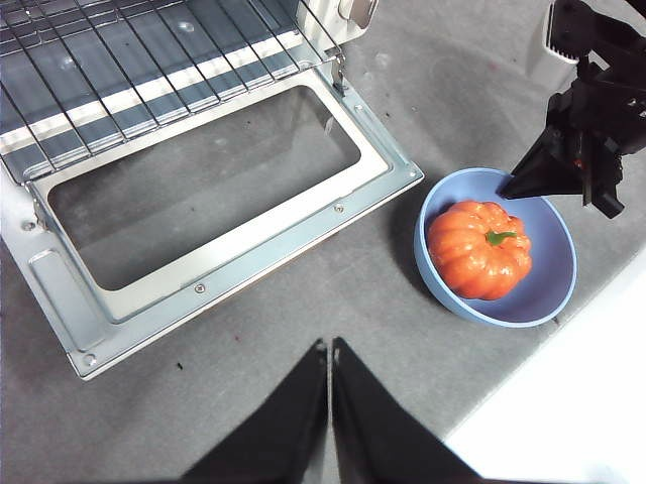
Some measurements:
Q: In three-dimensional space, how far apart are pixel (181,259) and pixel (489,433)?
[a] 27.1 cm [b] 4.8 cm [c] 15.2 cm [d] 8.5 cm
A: [a]
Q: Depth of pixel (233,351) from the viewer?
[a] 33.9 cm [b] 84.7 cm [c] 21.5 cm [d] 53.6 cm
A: [a]
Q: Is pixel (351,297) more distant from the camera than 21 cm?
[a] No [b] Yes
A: [b]
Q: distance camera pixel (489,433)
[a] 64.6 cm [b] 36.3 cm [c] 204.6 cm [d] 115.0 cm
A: [b]
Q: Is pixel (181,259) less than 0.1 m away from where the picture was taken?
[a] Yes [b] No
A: [b]
